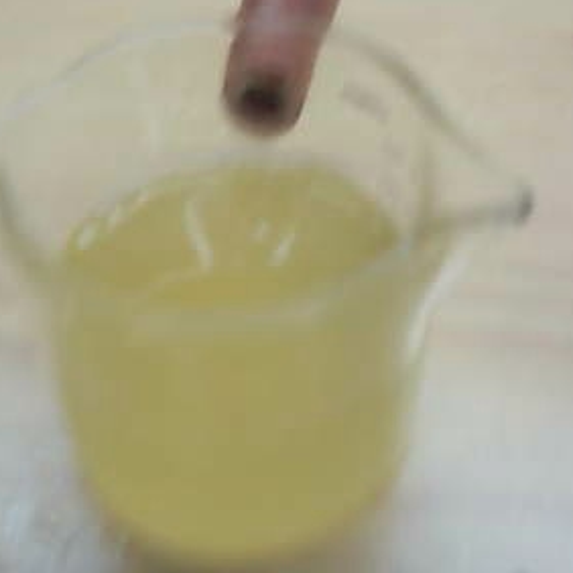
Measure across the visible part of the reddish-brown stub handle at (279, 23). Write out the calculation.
Actual size ≈ 1.6 cm
Edges: (241, 10), (323, 38)
Apparent size = √((323 - 241)² + (38 - 10)²) = 87 px
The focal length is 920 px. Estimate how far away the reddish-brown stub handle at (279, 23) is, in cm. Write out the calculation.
Distance from the camera = focal length · actual size / apparent size = 920 · 1.6 / 87 = 16.9 cm
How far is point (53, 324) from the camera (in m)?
0.171
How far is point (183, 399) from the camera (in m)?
0.140
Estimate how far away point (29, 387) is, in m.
0.164
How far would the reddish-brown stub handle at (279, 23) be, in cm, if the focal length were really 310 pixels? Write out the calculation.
Distance from the camera = focal length · actual size / apparent size = 310 · 1.6 / 87 = 5.7 cm
